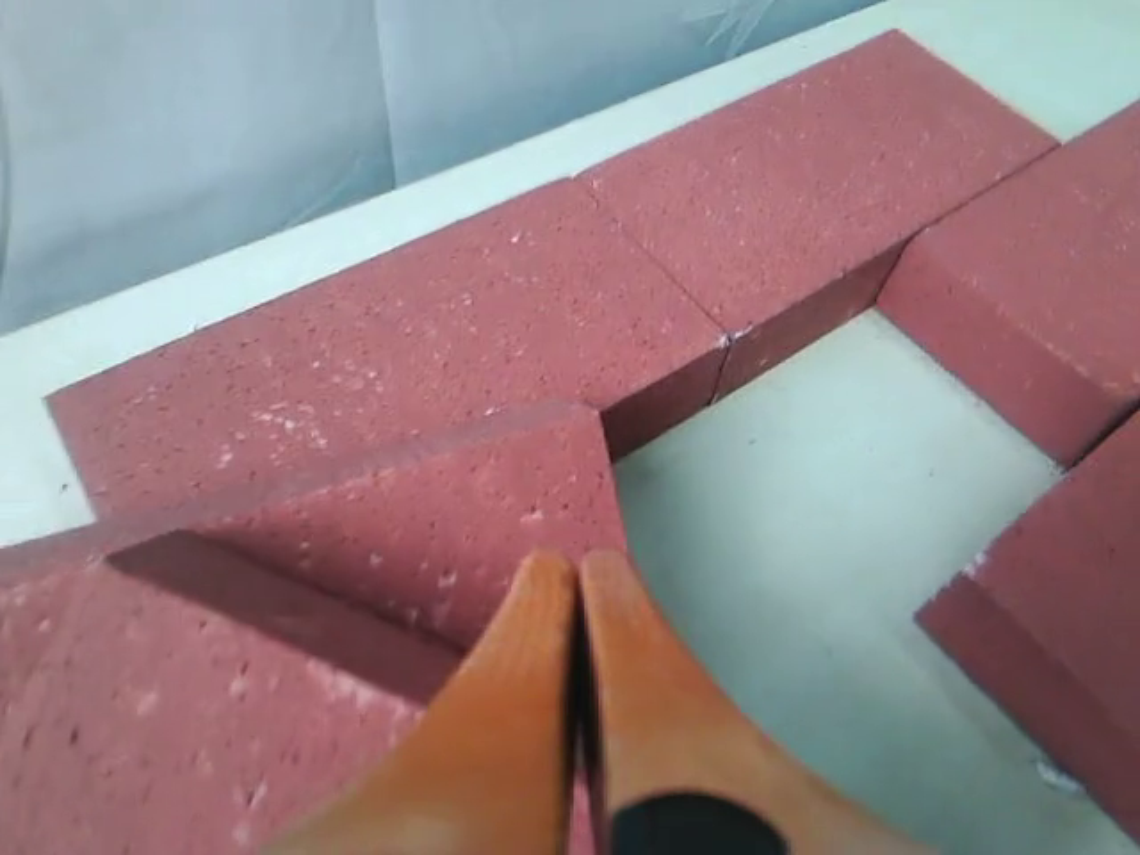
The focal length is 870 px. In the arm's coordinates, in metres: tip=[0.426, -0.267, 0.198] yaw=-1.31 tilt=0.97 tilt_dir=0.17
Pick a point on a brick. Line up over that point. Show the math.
Brick: pixel (777, 205)
Where the gripper would land: (494, 817)
Error right in the image ≈ 0.119 m
Error up in the image ≈ 0.265 m
Image right, in the arm's axes = (cos(yaw), sin(yaw)) = (cos(-1.31), sin(-1.31)) = (0.258, -0.966)
Image up, in the arm's axes = (-sin(yaw), cos(yaw)) = (0.966, 0.258)
Move = error right × image right + error up × image up = 0.119 × (0.258, -0.966) + 0.265 × (0.966, 0.258) = (0.287, -0.047) m
Goal = tip + move = (0.426, -0.267) + (0.287, -0.047) = (0.713, -0.314) m
Distance to move = √(0.287² + (-0.047)²) = 0.291 m
Lined up before moving (within 0.02 m)? 0.291 ≥ 0.02, so no
